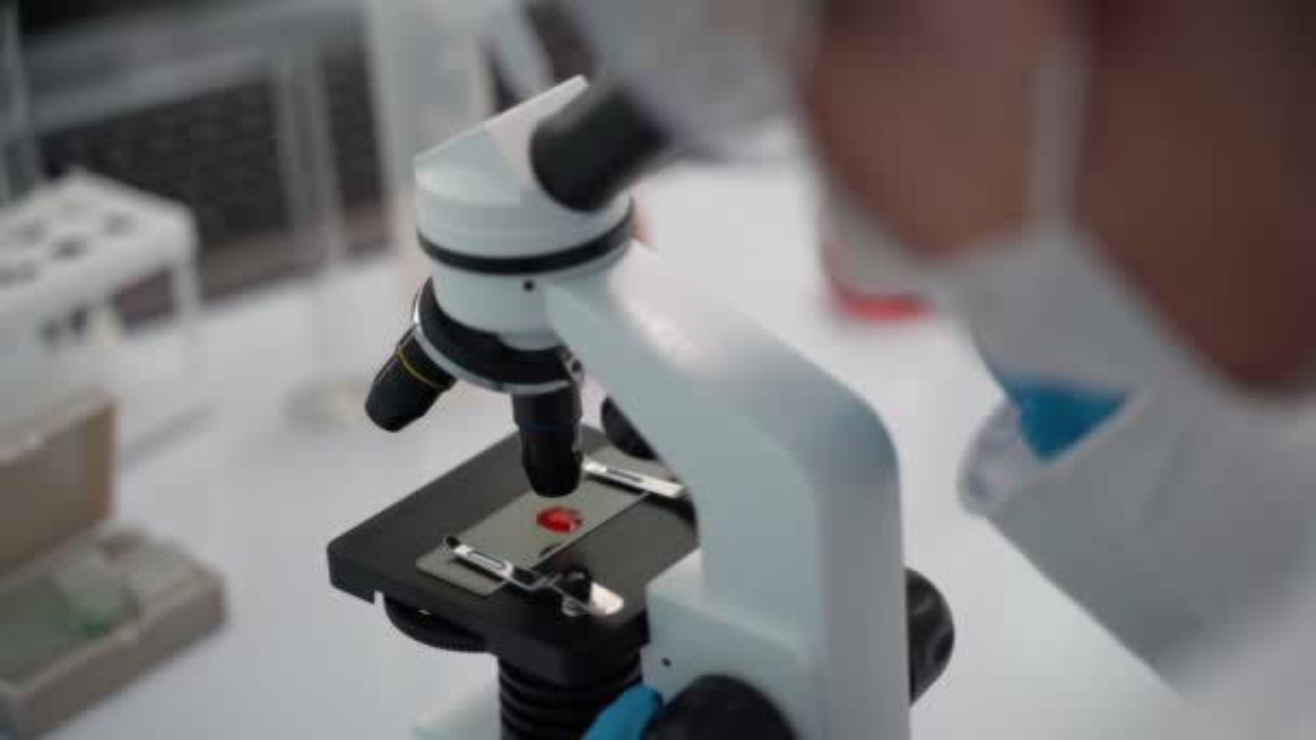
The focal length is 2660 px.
Longest visible extent of the microscope stage at column 507, row 606? In cm, please. Round it. 10 centimeters
Quick check: width of the black eyepiece tube at column 596, row 148? In cm, please. Round it. 3 centimeters
The black objective lens at column 550, row 440 length? In cm, please. Round it. 3 centimeters
I'd like the distance from the camera to the microscope stage at column 507, row 606. In cm, please. Round it. 77 centimeters
